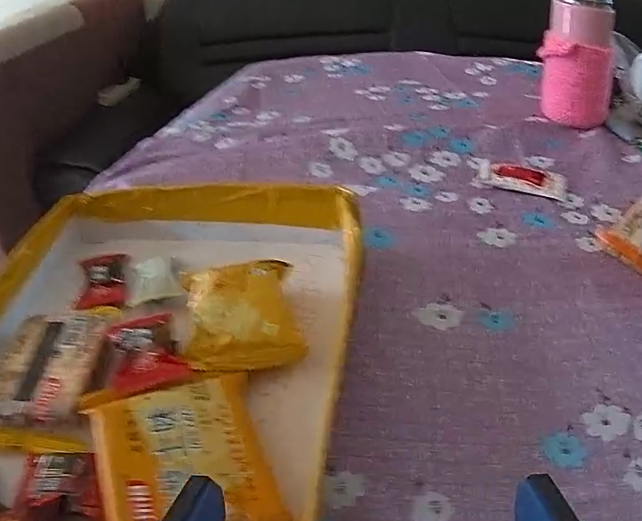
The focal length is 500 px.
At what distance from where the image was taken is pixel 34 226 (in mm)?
1295

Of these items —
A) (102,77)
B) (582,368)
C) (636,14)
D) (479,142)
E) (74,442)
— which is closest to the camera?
(74,442)

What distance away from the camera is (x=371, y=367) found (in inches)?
9.80

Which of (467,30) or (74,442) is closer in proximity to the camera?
(74,442)

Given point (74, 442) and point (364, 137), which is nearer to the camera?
point (74, 442)

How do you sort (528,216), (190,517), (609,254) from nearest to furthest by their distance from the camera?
(190,517), (609,254), (528,216)

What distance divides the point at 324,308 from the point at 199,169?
0.737 feet

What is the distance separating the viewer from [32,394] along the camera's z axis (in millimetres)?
221

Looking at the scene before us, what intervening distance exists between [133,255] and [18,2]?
7.250 ft

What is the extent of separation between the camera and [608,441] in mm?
196

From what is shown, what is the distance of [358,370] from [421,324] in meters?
0.048

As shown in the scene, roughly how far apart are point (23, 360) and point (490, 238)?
0.995ft

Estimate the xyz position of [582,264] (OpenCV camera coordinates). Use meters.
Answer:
(0.173, -0.003, 0.301)

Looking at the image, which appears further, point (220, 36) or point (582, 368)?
point (220, 36)

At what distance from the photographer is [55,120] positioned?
4.306 ft

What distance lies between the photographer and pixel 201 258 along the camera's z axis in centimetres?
33.2

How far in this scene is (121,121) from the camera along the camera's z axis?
1.368 metres

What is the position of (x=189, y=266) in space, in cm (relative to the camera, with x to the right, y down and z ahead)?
(-8.8, 0.2, 32.6)

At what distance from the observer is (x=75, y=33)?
1.324 metres

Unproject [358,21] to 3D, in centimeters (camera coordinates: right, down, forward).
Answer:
(9.8, -74.4, 141.8)

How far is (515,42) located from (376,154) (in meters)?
1.196

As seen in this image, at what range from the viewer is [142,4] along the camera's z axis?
1647 millimetres

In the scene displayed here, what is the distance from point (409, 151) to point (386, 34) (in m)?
1.160
